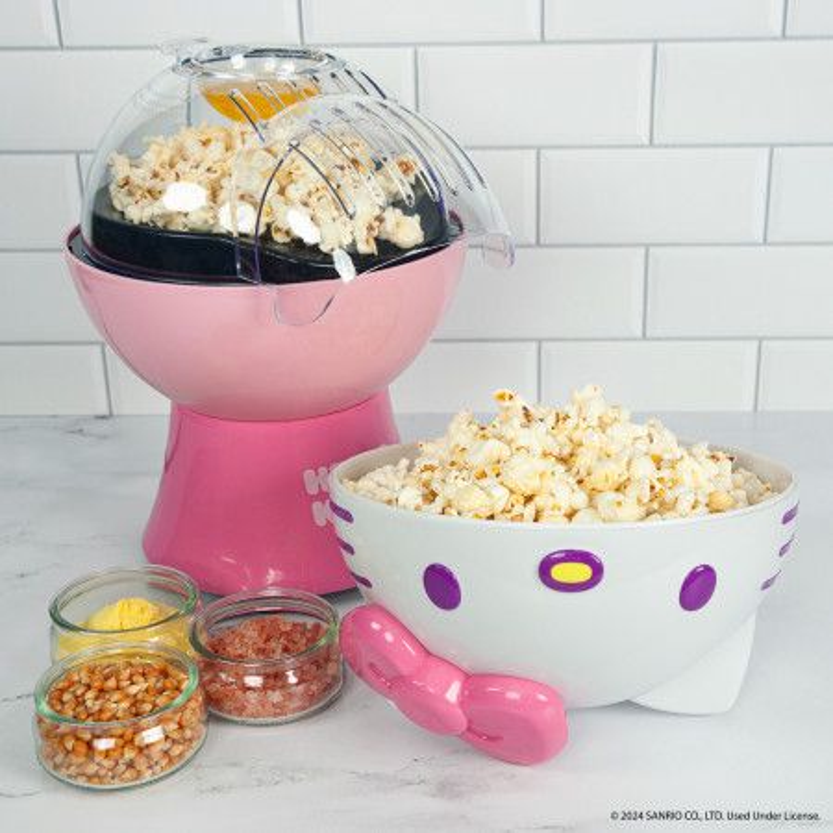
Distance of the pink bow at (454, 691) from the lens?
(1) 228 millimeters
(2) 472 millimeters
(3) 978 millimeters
3
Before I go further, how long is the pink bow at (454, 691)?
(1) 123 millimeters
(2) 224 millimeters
1
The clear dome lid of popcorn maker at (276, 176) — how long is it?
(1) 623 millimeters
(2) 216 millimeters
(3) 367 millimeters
2
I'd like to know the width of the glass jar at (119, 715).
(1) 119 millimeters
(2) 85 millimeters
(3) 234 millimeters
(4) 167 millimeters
2
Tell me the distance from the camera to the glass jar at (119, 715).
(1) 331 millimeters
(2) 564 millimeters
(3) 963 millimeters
3
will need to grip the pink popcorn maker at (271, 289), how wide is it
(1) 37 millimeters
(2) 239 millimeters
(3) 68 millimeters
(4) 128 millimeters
2
